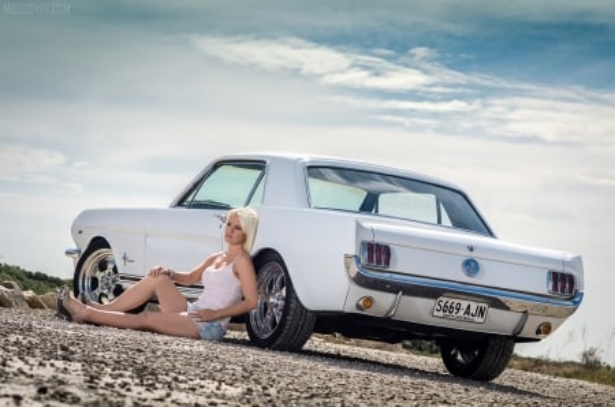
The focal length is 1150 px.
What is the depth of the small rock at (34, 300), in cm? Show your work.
Opposite edges: (22, 291), (46, 308)
Actual size: about 37.9 cm
Apparent size = sqrt((46 - 22)^2 + (308 - 291)^2) = 29 px
Distance from the camera = focal length * actual size / apparent size = 1150 * 37.9 / 29 = 1502.9 cm
